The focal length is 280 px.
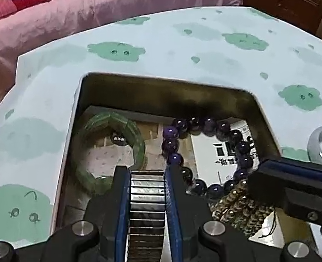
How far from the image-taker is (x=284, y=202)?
11.5 cm

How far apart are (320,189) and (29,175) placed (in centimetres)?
18.5

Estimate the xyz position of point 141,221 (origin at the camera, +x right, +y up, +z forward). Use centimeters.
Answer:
(-0.7, -3.6, 10.6)

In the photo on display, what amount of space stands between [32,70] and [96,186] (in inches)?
7.36

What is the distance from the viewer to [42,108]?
0.236 m

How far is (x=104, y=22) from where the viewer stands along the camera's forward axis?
2.768 feet

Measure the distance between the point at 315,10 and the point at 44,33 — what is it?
1.376 metres

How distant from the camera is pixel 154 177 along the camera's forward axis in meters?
0.116

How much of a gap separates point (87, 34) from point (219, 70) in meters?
0.171

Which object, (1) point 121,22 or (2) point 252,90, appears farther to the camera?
(1) point 121,22

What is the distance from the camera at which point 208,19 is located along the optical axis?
0.399 m

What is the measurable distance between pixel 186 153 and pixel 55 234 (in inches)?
6.45

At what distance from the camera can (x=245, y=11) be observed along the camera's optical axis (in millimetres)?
438

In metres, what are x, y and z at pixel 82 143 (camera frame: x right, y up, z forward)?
(-0.059, -0.010, 0.207)

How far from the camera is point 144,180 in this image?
11.4cm

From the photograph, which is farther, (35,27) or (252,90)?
(35,27)

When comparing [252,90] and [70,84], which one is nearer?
[70,84]

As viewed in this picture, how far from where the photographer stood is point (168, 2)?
1.036 m

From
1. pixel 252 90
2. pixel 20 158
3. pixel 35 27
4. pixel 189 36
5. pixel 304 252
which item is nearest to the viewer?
pixel 304 252

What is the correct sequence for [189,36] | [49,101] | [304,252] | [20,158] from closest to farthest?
[304,252], [20,158], [49,101], [189,36]

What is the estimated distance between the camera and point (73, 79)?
0.266 m

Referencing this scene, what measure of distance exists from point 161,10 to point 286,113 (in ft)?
2.879

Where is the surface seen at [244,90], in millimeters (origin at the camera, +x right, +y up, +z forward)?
(72, 33, 231)
